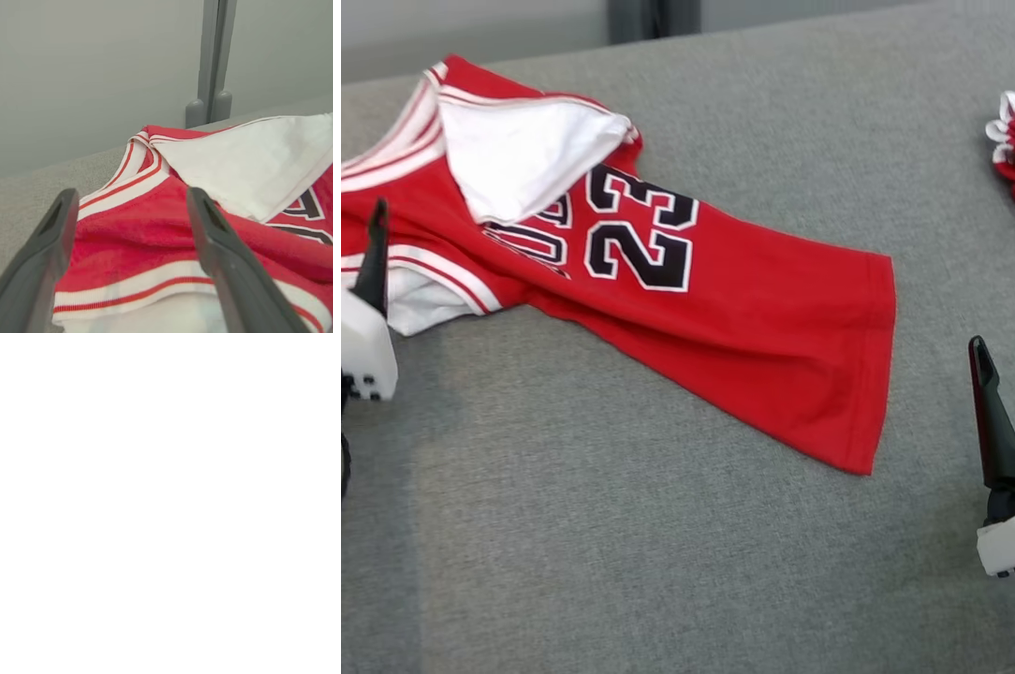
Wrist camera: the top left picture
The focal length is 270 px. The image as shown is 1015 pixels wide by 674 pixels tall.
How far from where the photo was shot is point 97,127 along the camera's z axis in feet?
1.809

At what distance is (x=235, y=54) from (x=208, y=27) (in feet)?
0.301

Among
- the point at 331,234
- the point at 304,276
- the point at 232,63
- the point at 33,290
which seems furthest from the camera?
the point at 232,63

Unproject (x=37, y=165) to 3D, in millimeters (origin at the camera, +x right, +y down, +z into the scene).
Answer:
(-269, -3, 548)

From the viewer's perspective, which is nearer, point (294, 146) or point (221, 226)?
point (221, 226)

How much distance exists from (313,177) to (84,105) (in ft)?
1.409

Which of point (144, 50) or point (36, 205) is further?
point (144, 50)

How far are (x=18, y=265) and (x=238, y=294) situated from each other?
0.182ft

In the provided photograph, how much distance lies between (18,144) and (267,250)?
1.677 ft

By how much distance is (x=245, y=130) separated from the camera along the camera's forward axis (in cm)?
23.4

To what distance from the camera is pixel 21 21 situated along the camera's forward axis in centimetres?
39.4

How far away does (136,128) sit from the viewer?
585mm

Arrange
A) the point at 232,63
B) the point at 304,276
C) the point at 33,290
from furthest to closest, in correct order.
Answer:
the point at 232,63 → the point at 304,276 → the point at 33,290

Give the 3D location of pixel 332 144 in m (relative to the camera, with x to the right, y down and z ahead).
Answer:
(0.111, -0.014, 0.194)

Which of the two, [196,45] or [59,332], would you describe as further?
[196,45]

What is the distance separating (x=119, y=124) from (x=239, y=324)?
53.1 cm

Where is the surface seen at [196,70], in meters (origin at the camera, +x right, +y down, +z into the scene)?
(0.058, -0.190, 0.558)

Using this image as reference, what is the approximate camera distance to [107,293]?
0.147 m

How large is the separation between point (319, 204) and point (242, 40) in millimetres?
458

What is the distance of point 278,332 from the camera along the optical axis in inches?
2.21

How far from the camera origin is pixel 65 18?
0.416 m

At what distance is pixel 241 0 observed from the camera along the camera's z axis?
510 mm

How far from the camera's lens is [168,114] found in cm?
59.6
